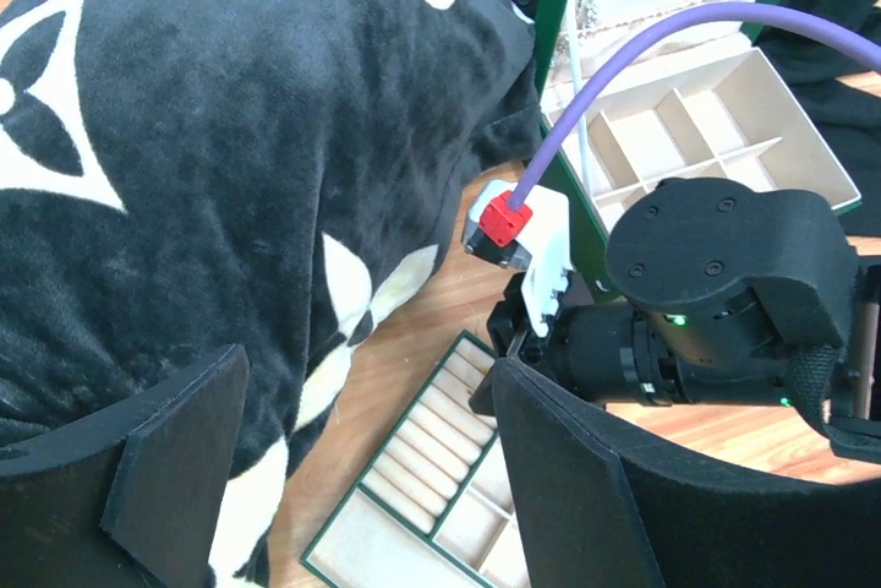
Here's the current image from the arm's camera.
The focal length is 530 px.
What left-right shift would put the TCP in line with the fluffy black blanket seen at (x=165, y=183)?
Probably 10.3 cm to the left.
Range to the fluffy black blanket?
Maybe 26.0 cm.
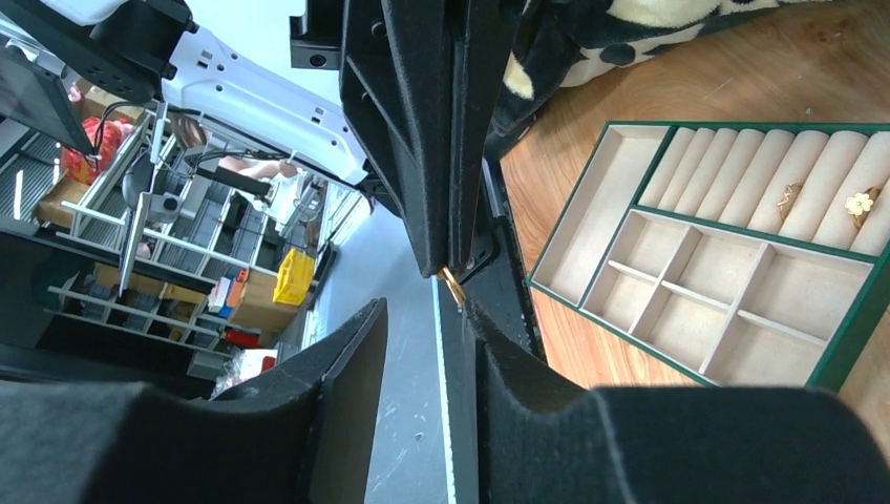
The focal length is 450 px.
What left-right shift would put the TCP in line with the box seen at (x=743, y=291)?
Probably 16.9 cm to the right.
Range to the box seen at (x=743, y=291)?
Maybe 24.2 cm.
